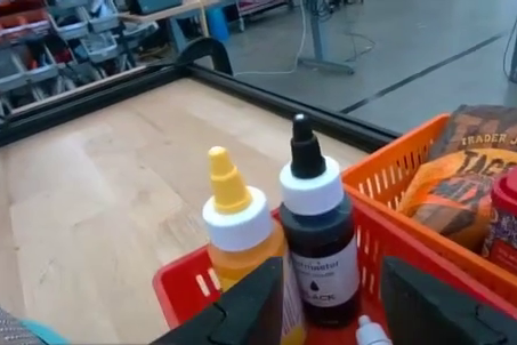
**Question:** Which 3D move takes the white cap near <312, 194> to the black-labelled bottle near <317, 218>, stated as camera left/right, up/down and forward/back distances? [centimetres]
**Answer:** right: 0.3cm; down: 1.0cm; forward: 0.7cm

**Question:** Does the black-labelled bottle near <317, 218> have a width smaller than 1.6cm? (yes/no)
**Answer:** no

